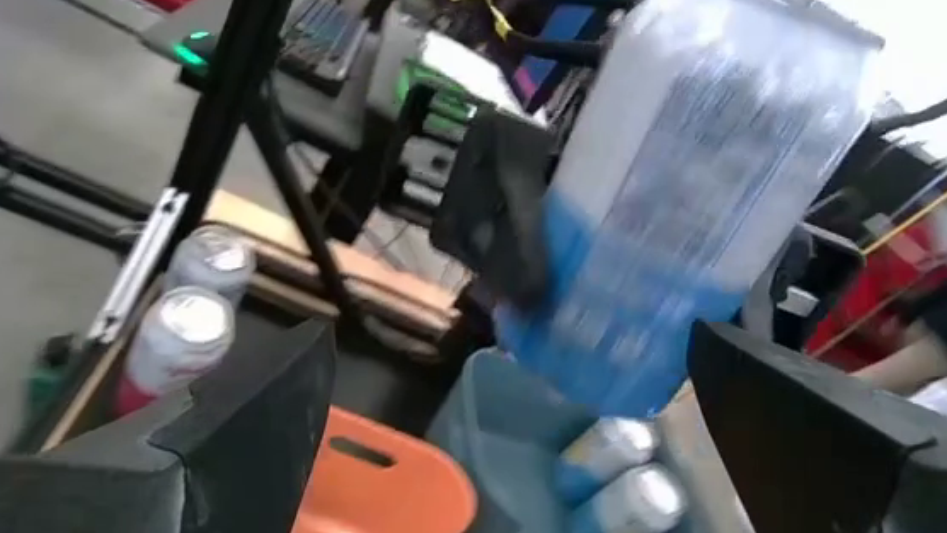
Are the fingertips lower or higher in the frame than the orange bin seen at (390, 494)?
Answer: higher
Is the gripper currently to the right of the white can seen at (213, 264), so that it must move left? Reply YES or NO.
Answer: YES
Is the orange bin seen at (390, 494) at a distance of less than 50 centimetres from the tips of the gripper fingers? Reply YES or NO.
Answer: YES
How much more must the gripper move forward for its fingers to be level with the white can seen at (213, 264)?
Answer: 33.2 centimetres
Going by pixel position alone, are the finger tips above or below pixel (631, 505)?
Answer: above
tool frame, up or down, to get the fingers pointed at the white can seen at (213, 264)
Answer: down
